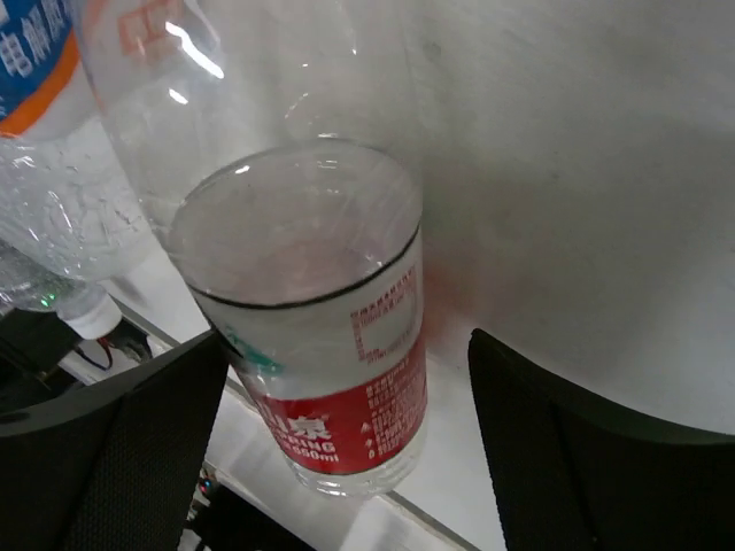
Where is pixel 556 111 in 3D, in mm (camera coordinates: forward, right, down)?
(94, 40, -36)

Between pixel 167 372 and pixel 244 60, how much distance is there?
0.274 feet

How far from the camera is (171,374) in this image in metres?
0.11

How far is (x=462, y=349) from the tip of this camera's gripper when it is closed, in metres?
0.05

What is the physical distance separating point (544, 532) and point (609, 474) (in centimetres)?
3.1

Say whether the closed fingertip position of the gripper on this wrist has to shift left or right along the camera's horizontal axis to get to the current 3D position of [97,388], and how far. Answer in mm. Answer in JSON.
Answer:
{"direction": "left", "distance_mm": 51}

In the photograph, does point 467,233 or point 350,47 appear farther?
point 467,233

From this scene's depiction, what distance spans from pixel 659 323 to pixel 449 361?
80 millimetres

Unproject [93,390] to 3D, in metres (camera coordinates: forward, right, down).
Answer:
(0.092, -0.057, 0.023)

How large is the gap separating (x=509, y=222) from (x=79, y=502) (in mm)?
110

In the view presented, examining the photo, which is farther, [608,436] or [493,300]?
[493,300]

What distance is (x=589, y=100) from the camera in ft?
0.29

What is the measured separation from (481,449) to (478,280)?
118mm

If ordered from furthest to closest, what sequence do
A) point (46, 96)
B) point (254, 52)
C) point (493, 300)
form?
point (493, 300) → point (254, 52) → point (46, 96)

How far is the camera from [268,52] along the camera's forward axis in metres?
0.12

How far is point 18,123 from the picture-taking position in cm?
9.6

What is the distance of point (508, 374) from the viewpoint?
107mm

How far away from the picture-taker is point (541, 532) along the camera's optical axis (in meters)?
0.09

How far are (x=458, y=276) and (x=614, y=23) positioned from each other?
0.263 ft

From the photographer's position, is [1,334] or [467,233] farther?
[1,334]

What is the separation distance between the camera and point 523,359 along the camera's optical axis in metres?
0.11

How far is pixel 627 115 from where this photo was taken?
8.8cm

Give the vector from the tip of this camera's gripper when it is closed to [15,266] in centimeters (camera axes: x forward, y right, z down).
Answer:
(10.5, -19.5, -2.5)

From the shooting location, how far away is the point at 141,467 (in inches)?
3.67

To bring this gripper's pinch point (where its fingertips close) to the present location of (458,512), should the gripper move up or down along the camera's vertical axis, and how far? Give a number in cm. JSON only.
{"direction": "down", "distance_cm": 14.2}

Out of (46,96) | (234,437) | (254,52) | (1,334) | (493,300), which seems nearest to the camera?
(46,96)

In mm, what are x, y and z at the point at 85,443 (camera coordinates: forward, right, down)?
(74, -47, 27)
